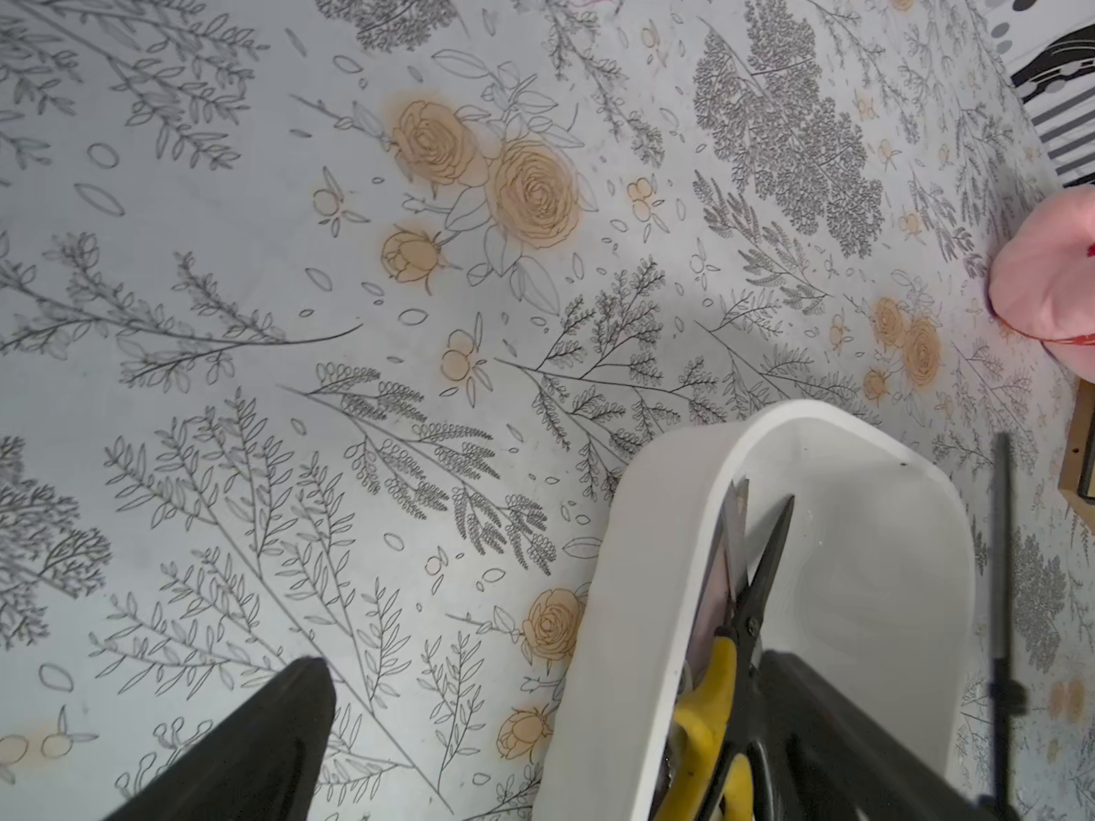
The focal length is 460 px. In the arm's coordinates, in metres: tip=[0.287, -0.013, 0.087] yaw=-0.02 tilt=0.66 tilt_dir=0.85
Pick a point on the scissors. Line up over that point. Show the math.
Scissors: at (716, 742)
Spot straight below the gripper: (438, 568)
Offset right in the image: about 0.089 m
Offset up in the image: about -0.058 m
Image right, in the arm's axes = (cos(yaw), sin(yaw)) = (cos(-0.02), sin(-0.02)) = (1.000, -0.020)
Image up, in the arm's axes = (-sin(yaw), cos(yaw)) = (0.020, 1.000)
Move = offset right * image right + offset up * image up = 0.089 * (1.000, -0.020) + (-0.058) * (0.020, 1.000) = (0.088, -0.060) m
Goal = tip + move = (0.287, -0.013) + (0.088, -0.060) = (0.375, -0.073) m
Length of the move = sqrt(0.088^2 + (-0.060)^2) = 0.107 m
Lined up already (within 0.02 m)? 0.107 >= 0.02, so no
